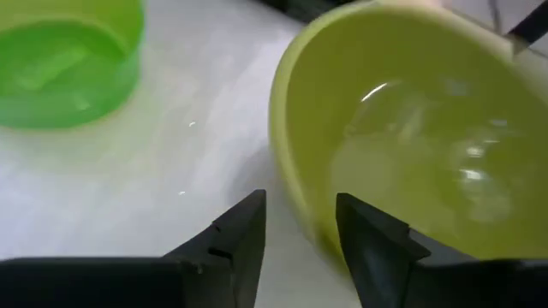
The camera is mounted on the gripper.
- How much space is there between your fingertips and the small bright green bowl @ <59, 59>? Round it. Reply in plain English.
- Roughly 0.19 meters.
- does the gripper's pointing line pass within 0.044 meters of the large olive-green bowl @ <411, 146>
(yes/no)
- No.
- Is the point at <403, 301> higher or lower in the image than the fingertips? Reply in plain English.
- The point at <403, 301> is lower in the image.
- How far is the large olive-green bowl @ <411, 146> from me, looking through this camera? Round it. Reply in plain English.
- About 0.19 meters from the camera.
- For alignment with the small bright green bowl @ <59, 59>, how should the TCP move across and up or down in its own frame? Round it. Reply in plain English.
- The gripper should go 0.15 meters left and 0.05 meters up.
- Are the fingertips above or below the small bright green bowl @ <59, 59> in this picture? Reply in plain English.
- The fingertips appear below the small bright green bowl @ <59, 59> in the picture.
